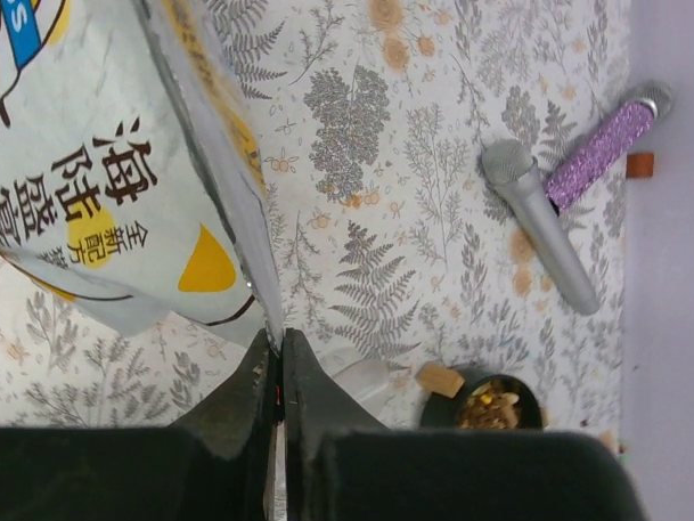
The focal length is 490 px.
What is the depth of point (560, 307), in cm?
57.6
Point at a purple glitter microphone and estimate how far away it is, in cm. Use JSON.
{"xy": [646, 105], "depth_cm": 56.4}
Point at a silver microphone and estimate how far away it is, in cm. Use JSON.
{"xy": [508, 162], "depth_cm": 48.5}
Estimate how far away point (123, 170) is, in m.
0.17
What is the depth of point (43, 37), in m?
0.17
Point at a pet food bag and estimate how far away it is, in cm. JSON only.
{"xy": [68, 103], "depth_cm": 16.9}
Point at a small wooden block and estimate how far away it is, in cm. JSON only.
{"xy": [441, 381], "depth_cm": 46.2}
